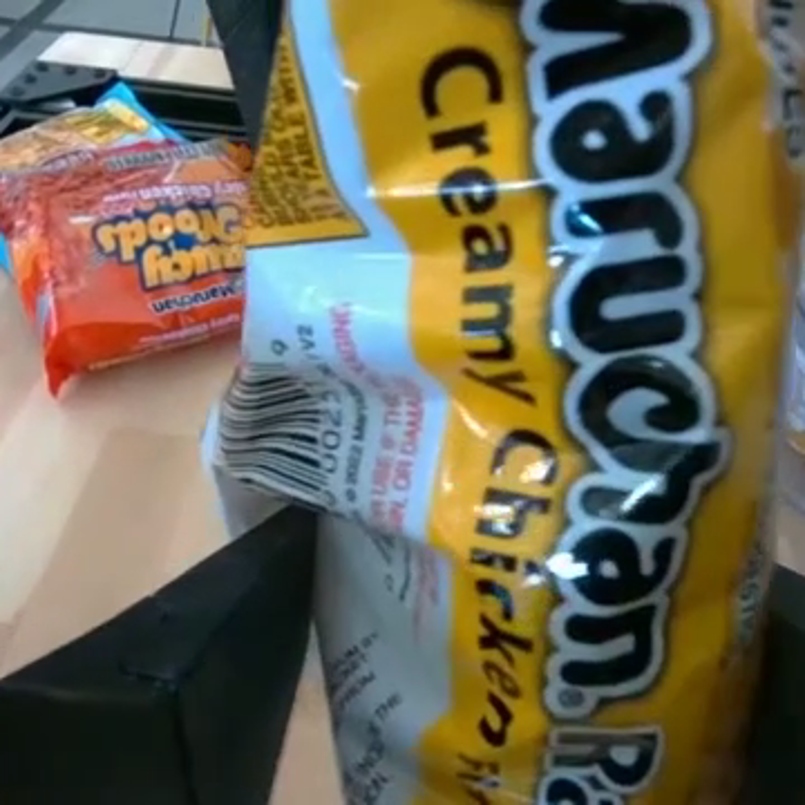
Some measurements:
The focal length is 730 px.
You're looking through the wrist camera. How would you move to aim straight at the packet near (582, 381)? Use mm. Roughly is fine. Right 6 millimetres, up 35 millimetres
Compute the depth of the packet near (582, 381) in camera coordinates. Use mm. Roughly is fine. 66 millimetres
